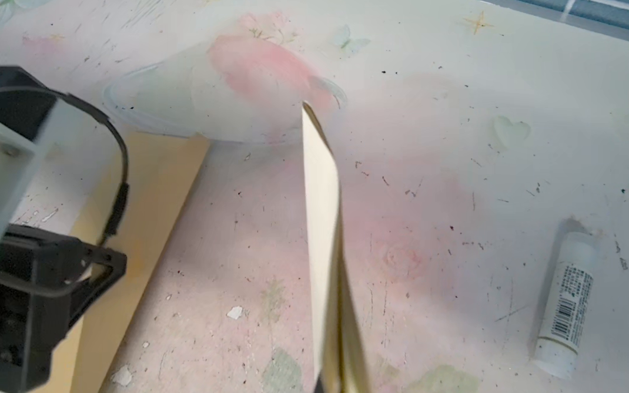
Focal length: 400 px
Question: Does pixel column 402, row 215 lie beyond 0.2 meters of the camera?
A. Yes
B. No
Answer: A. Yes

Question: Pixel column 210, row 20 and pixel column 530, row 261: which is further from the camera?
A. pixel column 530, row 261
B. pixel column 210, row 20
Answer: B. pixel column 210, row 20

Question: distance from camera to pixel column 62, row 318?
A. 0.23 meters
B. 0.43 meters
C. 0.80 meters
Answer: A. 0.23 meters

